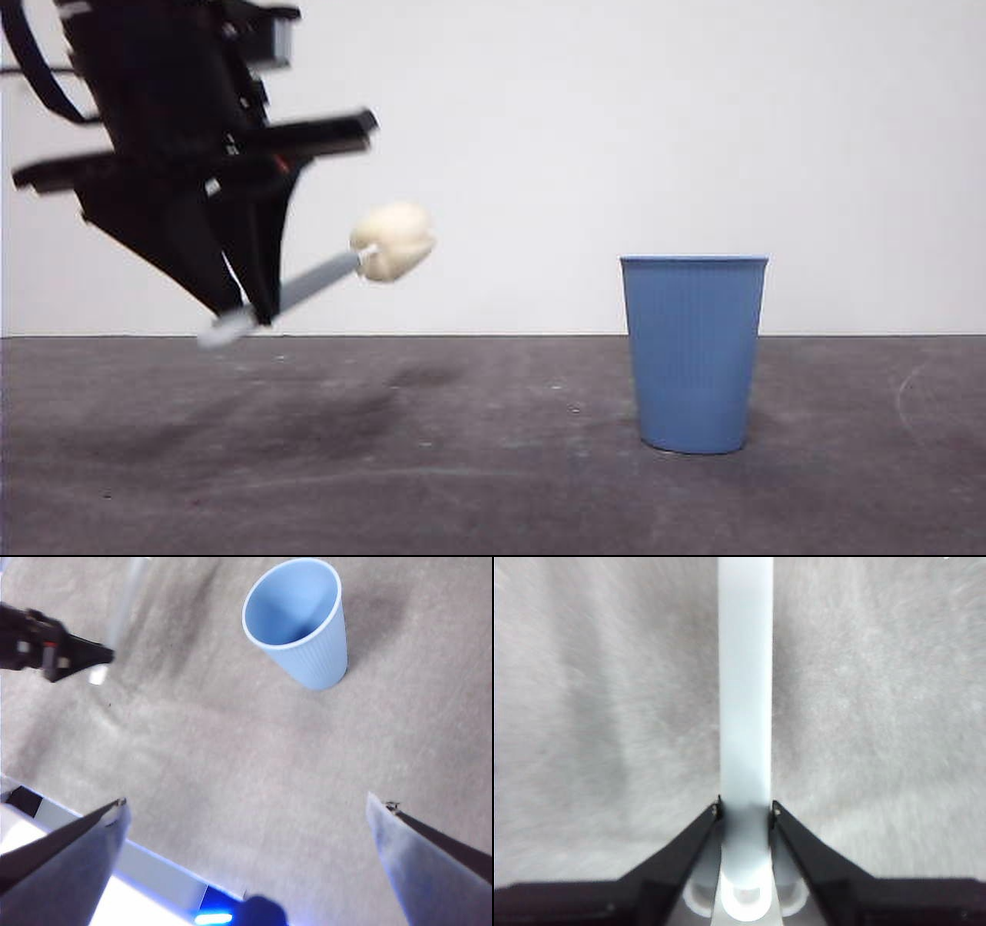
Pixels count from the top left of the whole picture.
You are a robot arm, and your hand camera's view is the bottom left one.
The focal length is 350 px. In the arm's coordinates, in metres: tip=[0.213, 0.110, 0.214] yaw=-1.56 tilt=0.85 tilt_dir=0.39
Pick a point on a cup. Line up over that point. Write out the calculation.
Cup: at (298, 621)
Where the gripper would land: (340, 854)
Error right in the picture: about -0.014 m
Error up in the picture: about 0.221 m
Picture right, in the arm's axes = (cos(yaw), sin(yaw)) = (cos(-1.56), sin(-1.56)) = (0.011, -1.000)
Picture up, in the arm's axes = (-sin(yaw), cos(yaw)) = (1.000, 0.011)
Move = error right * picture right + error up * picture up = -0.014 * (0.011, -1.000) + 0.221 * (1.000, 0.011) = (0.221, 0.016) m
Target = tip + move = (0.213, 0.110) + (0.221, 0.016) = (0.434, 0.126) m
Length of the move = sqrt(0.221^2 + 0.016^2) = 0.222 m
Already lined up (within 0.02 m)? 0.222 >= 0.02, so no
